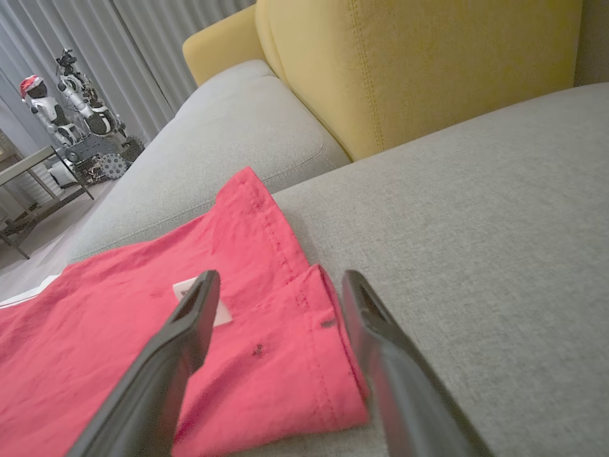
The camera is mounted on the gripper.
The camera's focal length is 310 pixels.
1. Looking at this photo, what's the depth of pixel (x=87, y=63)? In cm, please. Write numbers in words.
Two hundred ninety-five centimetres.
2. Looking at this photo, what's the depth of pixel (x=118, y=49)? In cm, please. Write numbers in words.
Two hundred ninety-five centimetres.
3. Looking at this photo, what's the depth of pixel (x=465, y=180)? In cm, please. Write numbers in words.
Twenty-four centimetres.
